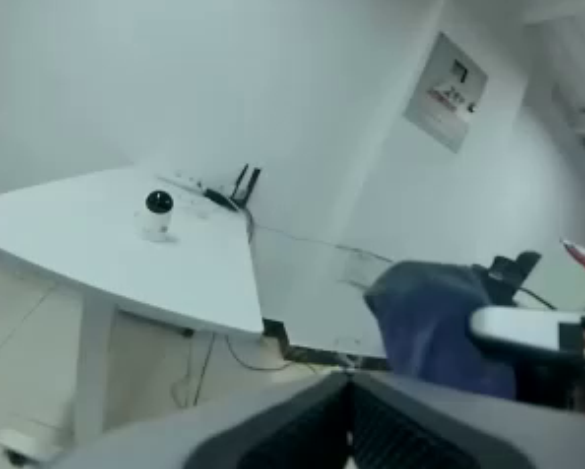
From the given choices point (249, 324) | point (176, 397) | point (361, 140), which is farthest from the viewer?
point (361, 140)

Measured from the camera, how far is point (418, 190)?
161.6cm

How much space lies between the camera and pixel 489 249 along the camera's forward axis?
2046 millimetres

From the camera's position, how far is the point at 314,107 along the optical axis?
1.57 metres

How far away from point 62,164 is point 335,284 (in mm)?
1605

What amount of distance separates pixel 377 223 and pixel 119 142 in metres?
1.44

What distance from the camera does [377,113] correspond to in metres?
1.61

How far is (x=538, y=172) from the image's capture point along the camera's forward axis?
201.6 centimetres

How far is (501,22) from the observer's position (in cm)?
140.6

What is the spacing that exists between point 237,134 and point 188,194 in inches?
18.27

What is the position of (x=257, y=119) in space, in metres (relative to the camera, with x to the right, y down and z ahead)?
(-0.198, -0.615, 1.531)

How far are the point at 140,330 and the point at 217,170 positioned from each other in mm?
914

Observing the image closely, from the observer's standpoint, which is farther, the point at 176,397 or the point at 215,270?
the point at 176,397

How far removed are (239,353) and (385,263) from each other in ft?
3.19

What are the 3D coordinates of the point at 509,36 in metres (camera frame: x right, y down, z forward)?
(1.420, -1.355, 1.448)

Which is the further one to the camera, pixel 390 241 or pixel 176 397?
pixel 390 241

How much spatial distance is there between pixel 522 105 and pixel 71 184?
9.084ft

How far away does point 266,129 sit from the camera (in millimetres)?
1558

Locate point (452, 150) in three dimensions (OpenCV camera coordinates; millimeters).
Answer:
(955, -512, 1591)

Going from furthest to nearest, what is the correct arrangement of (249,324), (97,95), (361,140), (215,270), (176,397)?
(361,140) > (97,95) > (176,397) > (215,270) > (249,324)

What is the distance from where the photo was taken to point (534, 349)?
0.482 ft

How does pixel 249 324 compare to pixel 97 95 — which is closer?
pixel 249 324

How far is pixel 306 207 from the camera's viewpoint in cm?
173.3
